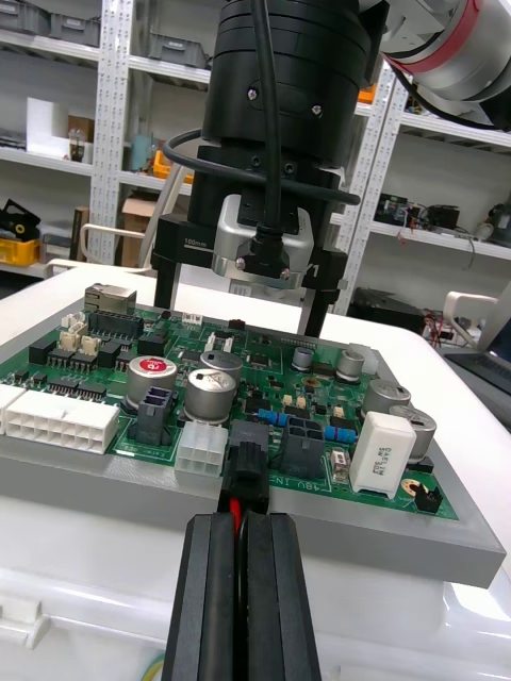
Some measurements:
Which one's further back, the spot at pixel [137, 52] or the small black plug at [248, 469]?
The spot at pixel [137, 52].
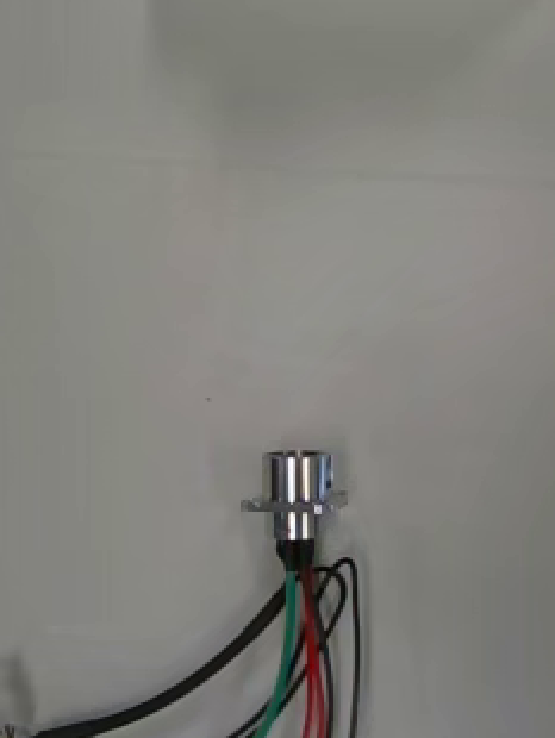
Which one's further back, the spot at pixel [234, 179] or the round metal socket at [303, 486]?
The spot at pixel [234, 179].
